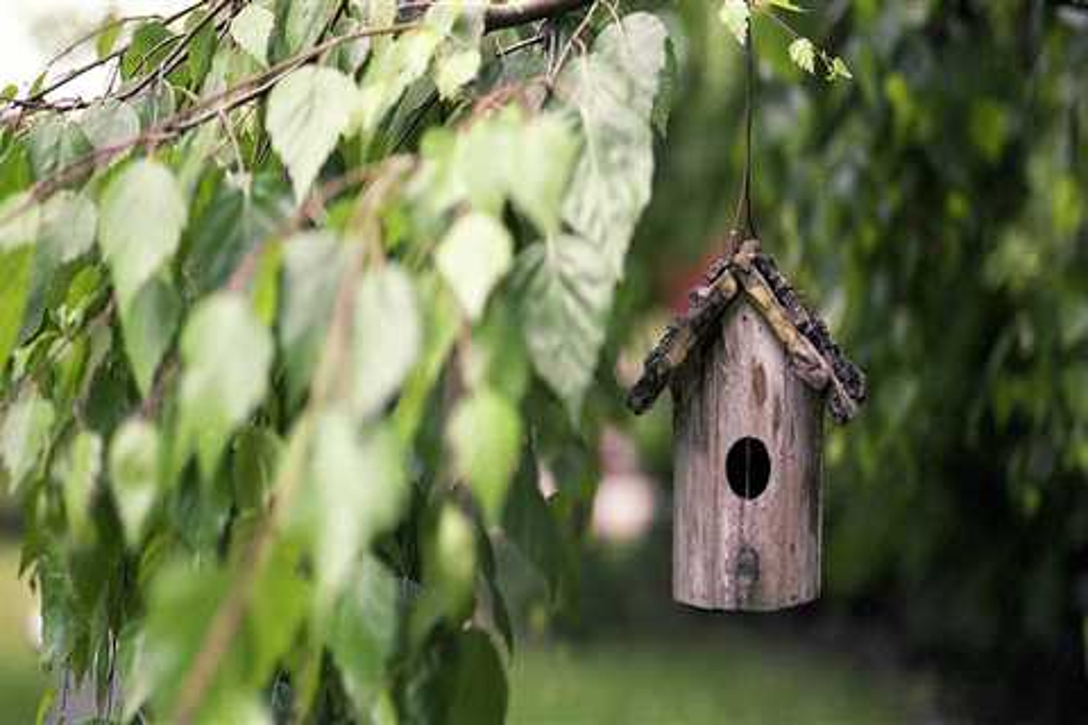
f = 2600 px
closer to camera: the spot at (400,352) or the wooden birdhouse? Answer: The spot at (400,352).
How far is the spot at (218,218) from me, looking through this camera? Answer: 120 cm.
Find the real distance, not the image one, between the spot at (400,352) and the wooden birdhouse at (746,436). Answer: 54 cm.
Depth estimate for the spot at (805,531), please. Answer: 158 cm.
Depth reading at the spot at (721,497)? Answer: 157 cm.
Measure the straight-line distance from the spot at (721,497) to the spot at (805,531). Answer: 6 cm.
